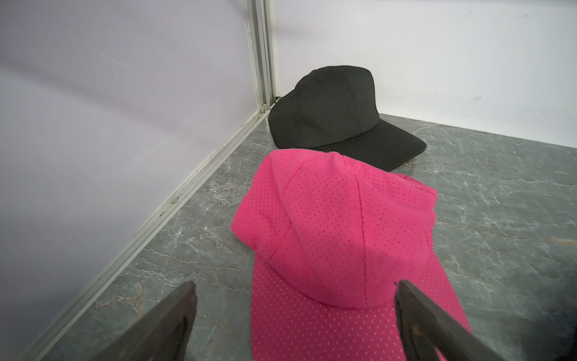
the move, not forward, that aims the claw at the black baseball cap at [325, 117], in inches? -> 2 inches right / 1 inch up
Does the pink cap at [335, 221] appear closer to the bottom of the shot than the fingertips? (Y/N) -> N
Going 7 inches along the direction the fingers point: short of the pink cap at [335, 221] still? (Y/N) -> N
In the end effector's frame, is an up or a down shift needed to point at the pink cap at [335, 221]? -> down
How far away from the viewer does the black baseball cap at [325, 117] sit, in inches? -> 12 inches
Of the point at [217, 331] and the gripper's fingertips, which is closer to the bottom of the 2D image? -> the point at [217, 331]
